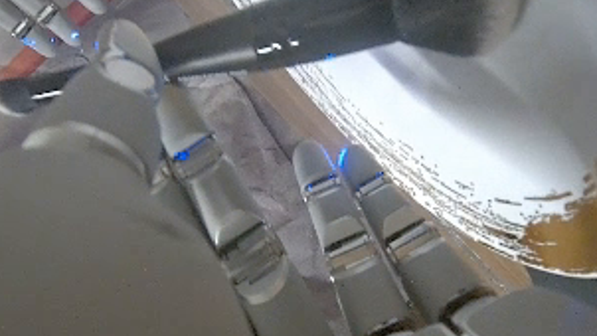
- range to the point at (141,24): 72.0 cm.
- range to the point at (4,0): 30.7 cm.
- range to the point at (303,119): 48.9 cm.
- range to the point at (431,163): 19.9 cm.
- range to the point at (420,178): 21.5 cm.
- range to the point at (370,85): 21.8 cm.
